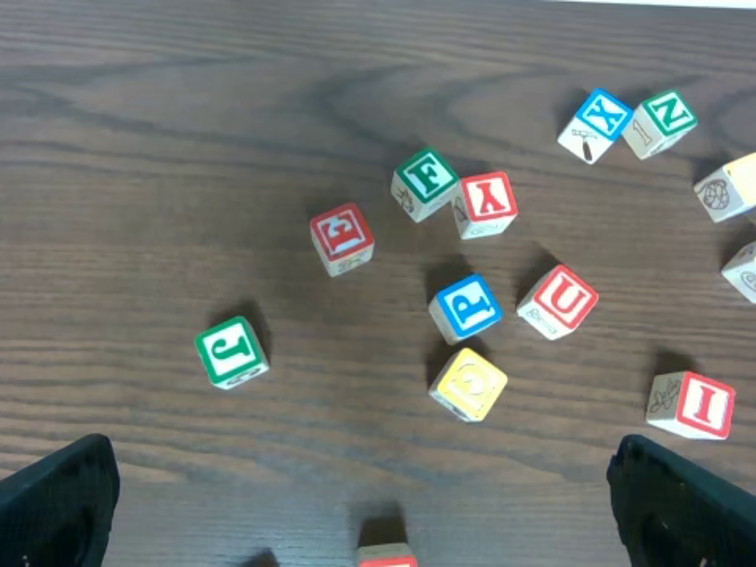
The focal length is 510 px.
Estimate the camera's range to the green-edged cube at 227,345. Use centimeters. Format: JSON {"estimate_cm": 28.4}
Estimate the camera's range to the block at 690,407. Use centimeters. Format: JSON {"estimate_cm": 28.5}
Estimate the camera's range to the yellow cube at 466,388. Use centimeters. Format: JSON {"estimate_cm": 28.3}
